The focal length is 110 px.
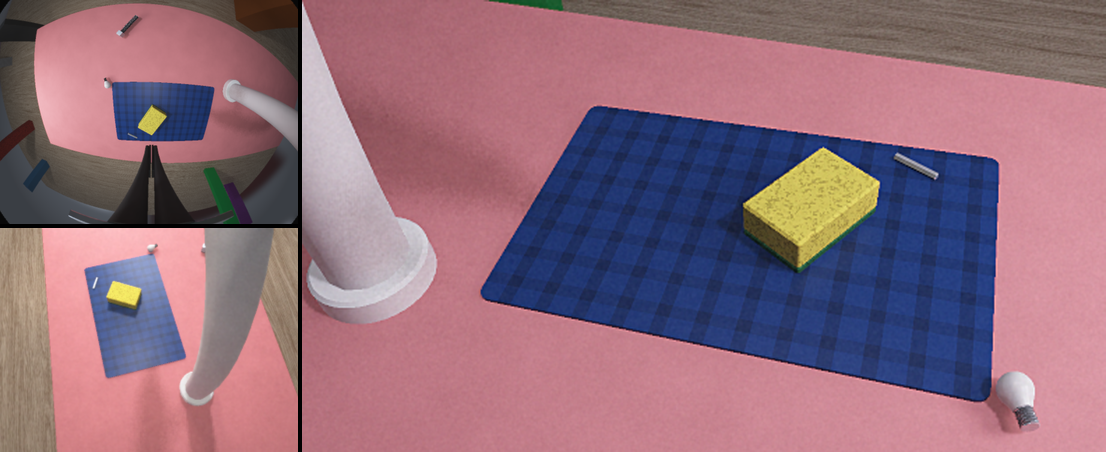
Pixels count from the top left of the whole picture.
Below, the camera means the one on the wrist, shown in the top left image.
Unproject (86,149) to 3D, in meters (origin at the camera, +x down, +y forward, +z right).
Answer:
(0.188, 0.475, -0.314)

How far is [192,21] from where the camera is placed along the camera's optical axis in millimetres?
270

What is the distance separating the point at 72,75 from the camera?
1.118ft

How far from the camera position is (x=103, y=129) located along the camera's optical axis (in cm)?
42.7

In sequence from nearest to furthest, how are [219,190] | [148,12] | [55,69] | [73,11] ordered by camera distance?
[148,12] < [55,69] < [73,11] < [219,190]

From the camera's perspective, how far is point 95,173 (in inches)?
74.11

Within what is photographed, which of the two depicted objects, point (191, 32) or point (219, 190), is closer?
point (191, 32)

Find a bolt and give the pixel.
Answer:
(127,26)

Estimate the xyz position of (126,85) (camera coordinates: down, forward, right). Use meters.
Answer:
(-0.087, 0.357, -0.073)

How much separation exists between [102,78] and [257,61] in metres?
0.667

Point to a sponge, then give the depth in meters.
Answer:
(152, 119), 0.366 meters

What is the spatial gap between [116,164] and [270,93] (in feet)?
6.918

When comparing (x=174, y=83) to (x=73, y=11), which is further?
(x=73, y=11)

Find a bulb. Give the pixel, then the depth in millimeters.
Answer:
[106, 83], 336 millimeters

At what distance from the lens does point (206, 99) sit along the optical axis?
0.373 meters

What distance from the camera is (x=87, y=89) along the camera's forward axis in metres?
0.363

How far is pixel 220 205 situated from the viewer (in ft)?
3.364

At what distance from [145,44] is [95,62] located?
0.180 meters

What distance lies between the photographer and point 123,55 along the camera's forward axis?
1.054ft
